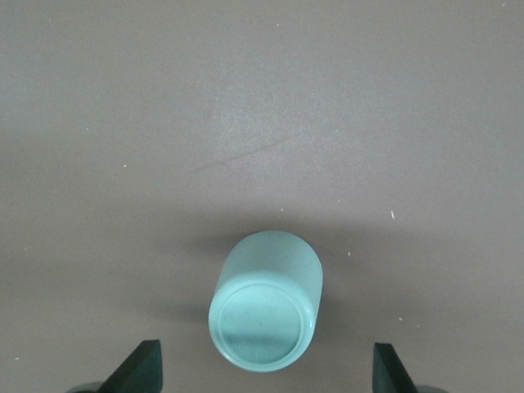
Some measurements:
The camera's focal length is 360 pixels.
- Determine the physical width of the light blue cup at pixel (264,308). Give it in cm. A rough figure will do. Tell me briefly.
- Width-wise, the light blue cup at pixel (264,308) comes in at 5cm.
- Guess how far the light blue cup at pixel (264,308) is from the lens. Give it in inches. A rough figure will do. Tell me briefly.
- The range from the camera to the light blue cup at pixel (264,308) is 7in.
